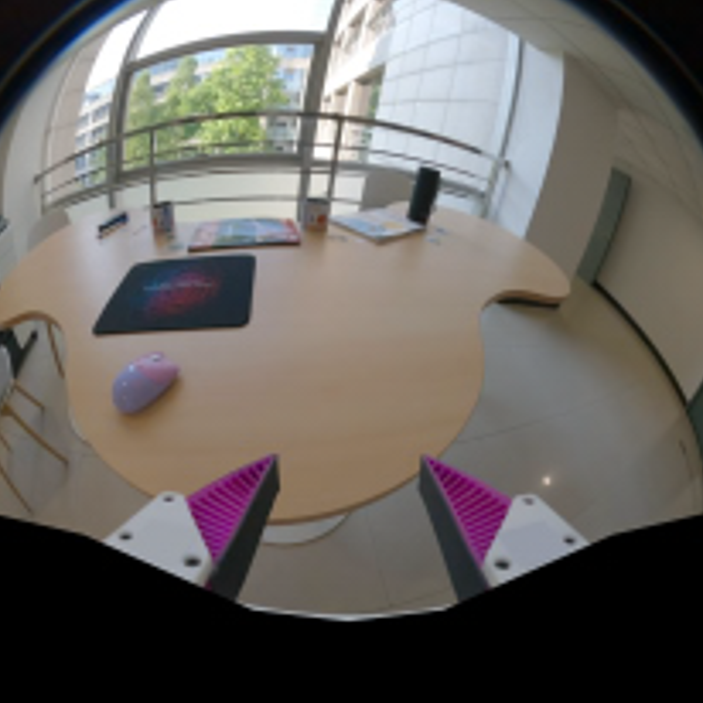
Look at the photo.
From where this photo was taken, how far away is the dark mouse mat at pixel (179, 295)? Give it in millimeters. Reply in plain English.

I'd say 460 millimetres.

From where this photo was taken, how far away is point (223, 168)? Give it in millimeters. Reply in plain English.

I'd say 1631 millimetres.

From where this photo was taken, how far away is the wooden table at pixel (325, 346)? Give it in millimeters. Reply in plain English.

I'd say 428 millimetres.

